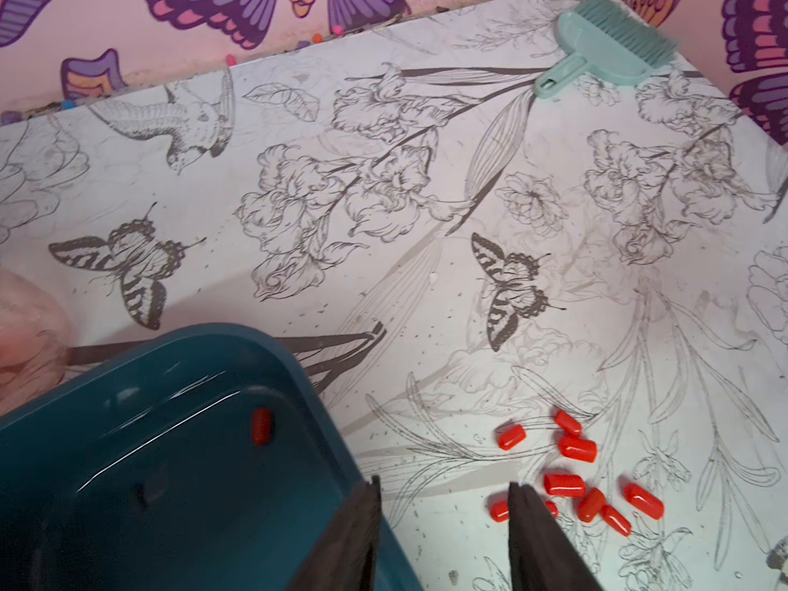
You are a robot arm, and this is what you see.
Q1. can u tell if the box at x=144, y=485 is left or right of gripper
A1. Left

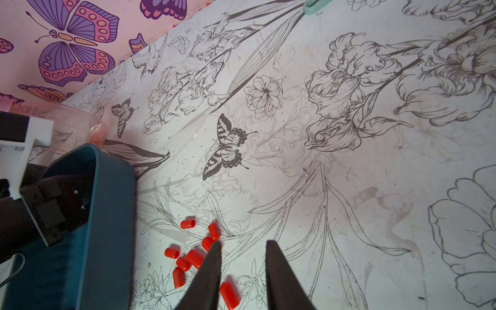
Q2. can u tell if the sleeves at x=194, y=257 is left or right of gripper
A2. Left

